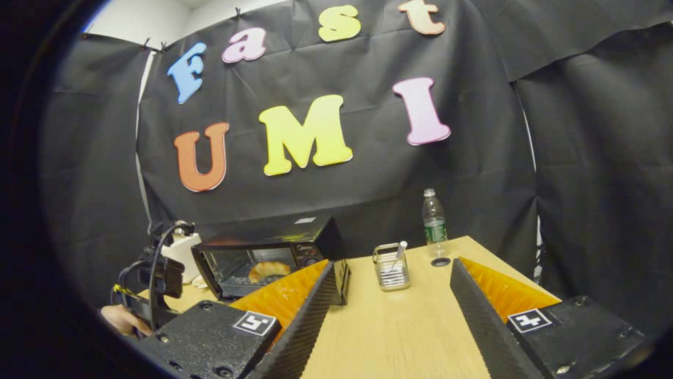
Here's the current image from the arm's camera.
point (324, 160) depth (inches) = 35
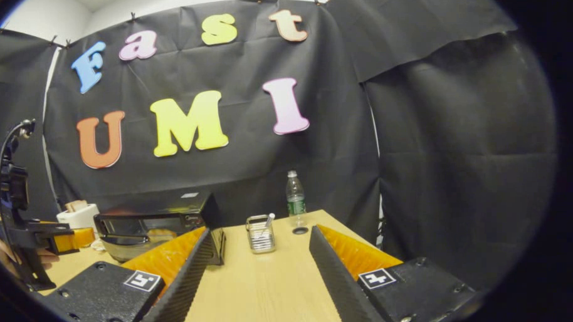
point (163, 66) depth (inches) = 30
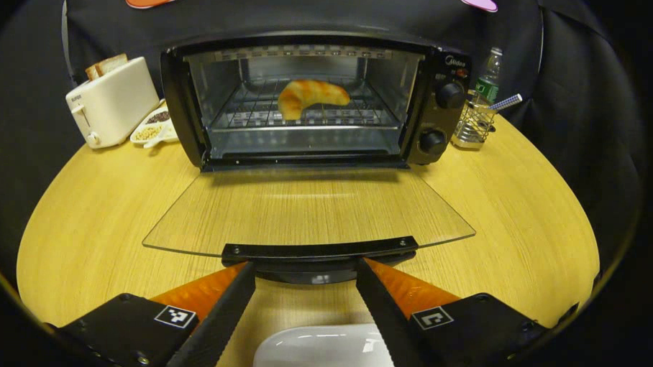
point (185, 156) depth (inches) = 12
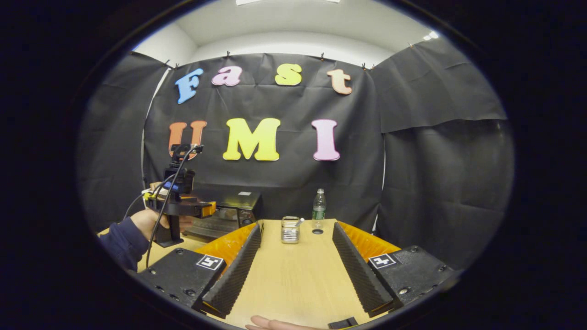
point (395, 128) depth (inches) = 32
